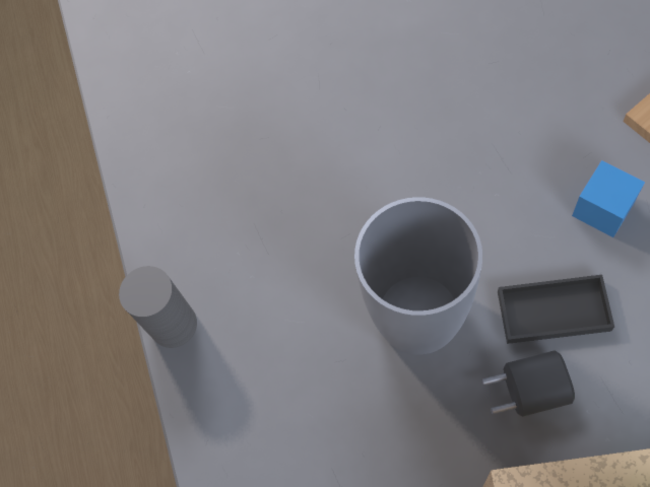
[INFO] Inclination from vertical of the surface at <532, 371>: 86 degrees
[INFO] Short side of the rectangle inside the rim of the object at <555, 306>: 3 cm
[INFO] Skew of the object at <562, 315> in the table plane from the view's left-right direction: 5 degrees
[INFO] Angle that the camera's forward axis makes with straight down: 24 degrees
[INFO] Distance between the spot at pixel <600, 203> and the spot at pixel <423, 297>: 13 cm
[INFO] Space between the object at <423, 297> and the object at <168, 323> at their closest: 12 cm
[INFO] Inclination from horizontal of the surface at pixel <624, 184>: 0 degrees
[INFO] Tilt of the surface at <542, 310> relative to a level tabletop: 0 degrees
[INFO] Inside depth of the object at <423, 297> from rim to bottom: 10 cm
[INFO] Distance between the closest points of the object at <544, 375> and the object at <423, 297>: 3 cm
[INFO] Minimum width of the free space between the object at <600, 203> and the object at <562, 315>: 3 cm
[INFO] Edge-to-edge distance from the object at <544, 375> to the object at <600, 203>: 10 cm
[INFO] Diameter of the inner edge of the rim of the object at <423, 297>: 7 cm
